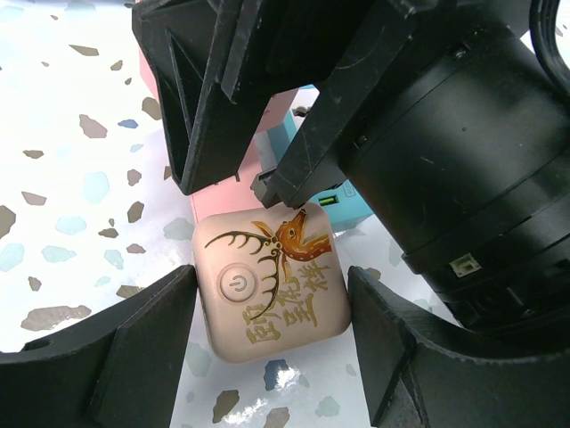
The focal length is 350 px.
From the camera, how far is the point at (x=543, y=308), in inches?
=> 2.8 in
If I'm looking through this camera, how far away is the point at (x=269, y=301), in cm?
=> 12.6 cm
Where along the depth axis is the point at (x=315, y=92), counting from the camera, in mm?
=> 243 mm
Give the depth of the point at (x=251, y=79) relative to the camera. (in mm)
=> 71 mm
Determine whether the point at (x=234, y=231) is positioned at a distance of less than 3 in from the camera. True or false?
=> False
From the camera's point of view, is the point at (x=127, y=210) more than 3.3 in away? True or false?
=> True
